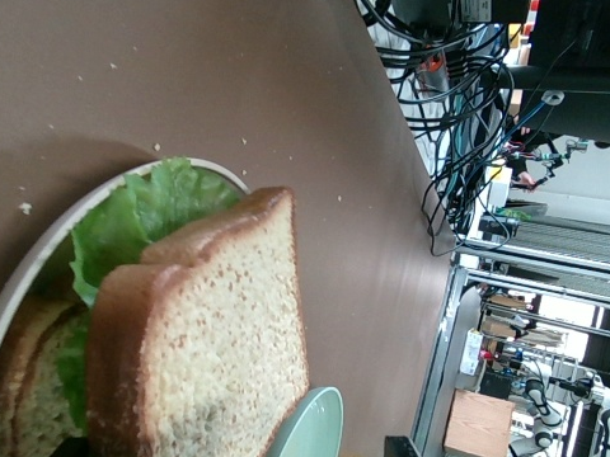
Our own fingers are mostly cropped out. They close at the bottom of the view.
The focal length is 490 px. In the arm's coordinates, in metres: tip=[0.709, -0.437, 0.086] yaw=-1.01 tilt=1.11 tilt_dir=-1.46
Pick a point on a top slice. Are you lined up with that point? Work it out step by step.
Top slice: pixel (203, 370)
Going straight down, the gripper lands at: (216, 436)
Gap right in the picture ≈ 0.001 m
Gap up in the picture ≈ 0.028 m
Picture right, in the arm's axes = (cos(yaw), sin(yaw)) = (cos(-1.01), sin(-1.01)) = (0.532, -0.847)
Picture up, in the arm's axes = (-sin(yaw), cos(yaw)) = (0.847, 0.532)
Move = gap right × picture right + gap up × picture up = 0.001 × (0.532, -0.847) + 0.028 × (0.847, 0.532) = (0.024, 0.014) m
New position = tip + move = (0.709, -0.437) + (0.024, 0.014) = (0.733, -0.423) m
Distance to move = √(0.024² + 0.014²) = 0.028 m
Lined up (within 0.02 m)? 0.028 ≥ 0.02, so no
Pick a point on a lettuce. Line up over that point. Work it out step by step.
Lettuce: pixel (140, 217)
Going straight down, the gripper lands at: (216, 436)
Gap right in the picture ≈ 0.034 m, after correcting for the viewing angle (in raw pixels, the point is left of the landing spot)
Gap up in the picture ≈ 0.059 m
Picture right, in the arm's axes = (cos(yaw), sin(yaw)) = (cos(-1.01), sin(-1.01)) = (0.532, -0.847)
Picture up, in the arm's axes = (-sin(yaw), cos(yaw)) = (0.847, 0.532)
Move = gap right × picture right + gap up × picture up = 0.034 × (0.532, -0.847) + 0.059 × (0.847, 0.532) = (0.068, 0.003) m
New position = tip + move = (0.709, -0.437) + (0.068, 0.003) = (0.777, -0.434) m
Distance to move = √(0.068² + 0.003²) = 0.068 m
Lined up before the move (within 0.02 m)? 0.068 ≥ 0.02, so no
